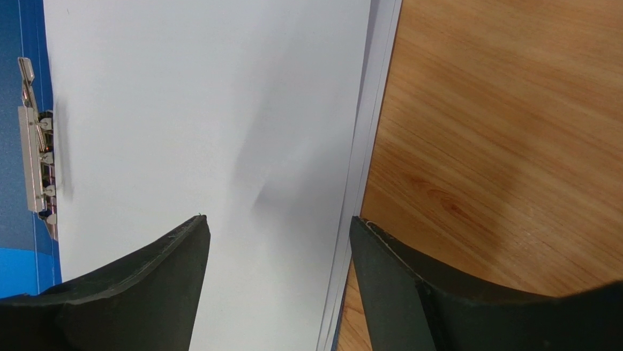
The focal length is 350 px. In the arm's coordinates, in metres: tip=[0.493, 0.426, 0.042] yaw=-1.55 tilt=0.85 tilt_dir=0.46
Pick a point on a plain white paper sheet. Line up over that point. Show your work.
Plain white paper sheet: at (209, 89)
Spot straight below the gripper: (297, 216)
Error right in the picture ≈ -0.047 m
Error up in the picture ≈ 0.062 m
Picture right, in the arm's axes = (cos(yaw), sin(yaw)) = (cos(-1.55), sin(-1.55)) = (0.021, -1.000)
Picture up, in the arm's axes = (-sin(yaw), cos(yaw)) = (1.000, 0.021)
Move = error right × picture right + error up × picture up = -0.047 × (0.021, -1.000) + 0.062 × (1.000, 0.021) = (0.061, 0.048) m
Goal = tip + move = (0.493, 0.426) + (0.061, 0.048) = (0.554, 0.474) m
Length of the move = √(0.061² + 0.048²) = 0.078 m
Lined up before the move (within 0.02 m)? 0.078 ≥ 0.02, so no
